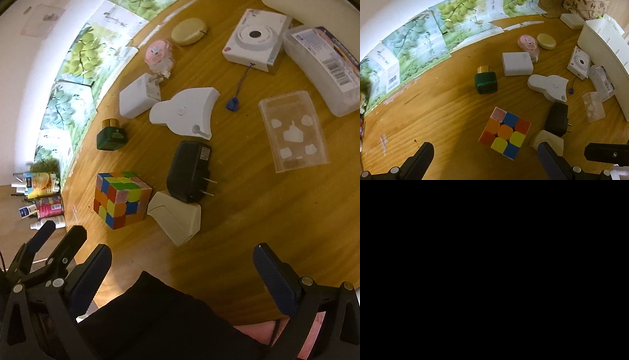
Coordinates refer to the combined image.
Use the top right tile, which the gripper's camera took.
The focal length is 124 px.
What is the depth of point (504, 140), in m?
0.154
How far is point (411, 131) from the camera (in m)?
0.226
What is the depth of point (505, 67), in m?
0.219
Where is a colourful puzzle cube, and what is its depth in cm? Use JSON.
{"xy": [505, 133], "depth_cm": 15.7}
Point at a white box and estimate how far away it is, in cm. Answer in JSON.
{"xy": [517, 64], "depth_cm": 21.9}
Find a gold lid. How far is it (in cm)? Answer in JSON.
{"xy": [484, 69], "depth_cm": 21.6}
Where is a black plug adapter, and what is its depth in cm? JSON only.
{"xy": [557, 119], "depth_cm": 18.4}
